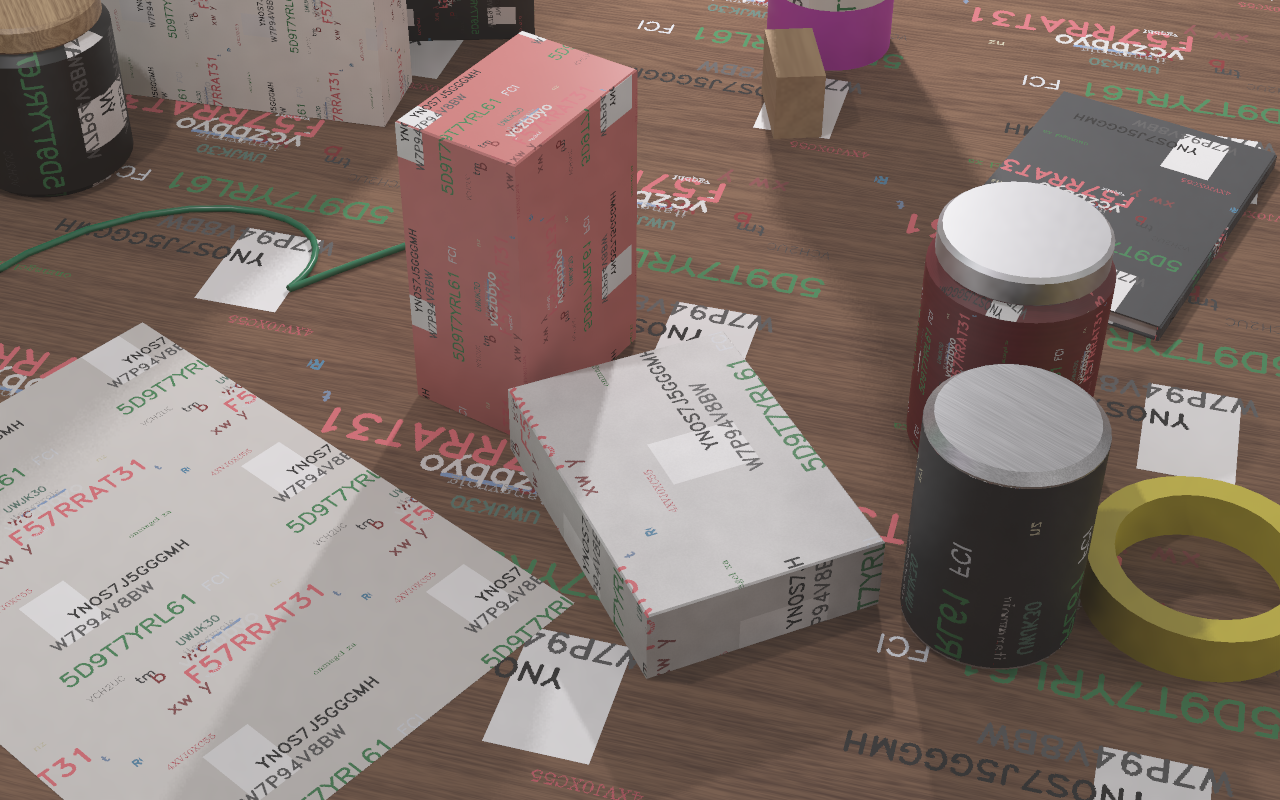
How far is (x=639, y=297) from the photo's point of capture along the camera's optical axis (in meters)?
1.031

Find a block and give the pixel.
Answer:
(793, 83)

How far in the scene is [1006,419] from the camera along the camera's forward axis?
0.788m

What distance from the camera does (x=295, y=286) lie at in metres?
1.032

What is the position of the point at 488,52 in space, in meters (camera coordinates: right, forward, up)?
(-0.092, 1.221, 0.212)

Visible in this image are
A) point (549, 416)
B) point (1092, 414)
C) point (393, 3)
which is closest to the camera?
point (1092, 414)

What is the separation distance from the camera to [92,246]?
1063mm

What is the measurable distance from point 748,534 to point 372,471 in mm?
191

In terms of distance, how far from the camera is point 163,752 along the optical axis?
2.618 ft

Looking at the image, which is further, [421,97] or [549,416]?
[421,97]

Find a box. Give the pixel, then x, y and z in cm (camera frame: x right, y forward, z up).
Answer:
(692,502), at (2.2, 85.7, -4.4)

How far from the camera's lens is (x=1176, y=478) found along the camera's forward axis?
891 mm

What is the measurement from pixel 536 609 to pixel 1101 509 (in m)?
0.250

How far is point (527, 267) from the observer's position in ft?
2.900

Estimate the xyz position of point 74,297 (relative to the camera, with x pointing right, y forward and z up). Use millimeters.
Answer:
(-290, 1029, 53)

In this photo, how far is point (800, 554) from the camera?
83.3 cm

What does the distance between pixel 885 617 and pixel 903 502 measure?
0.074 metres

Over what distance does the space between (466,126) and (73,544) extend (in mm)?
254

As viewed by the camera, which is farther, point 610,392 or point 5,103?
point 5,103
